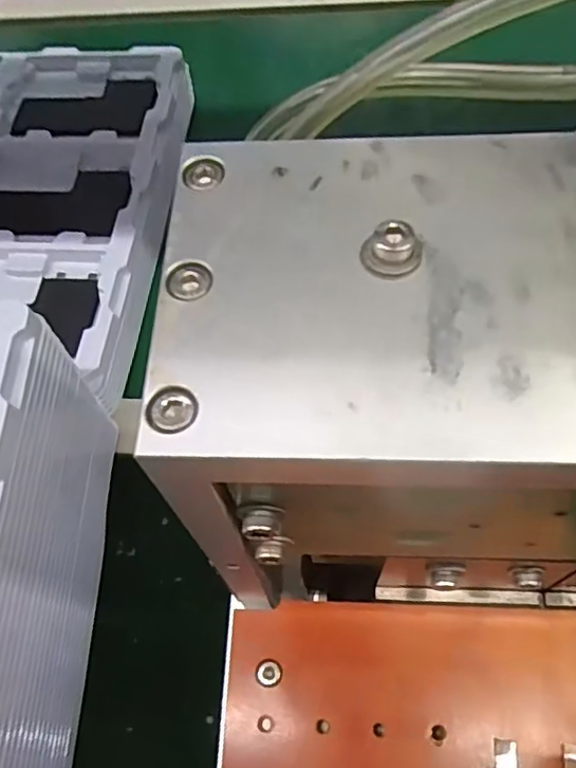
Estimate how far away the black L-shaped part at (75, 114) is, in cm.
48.2
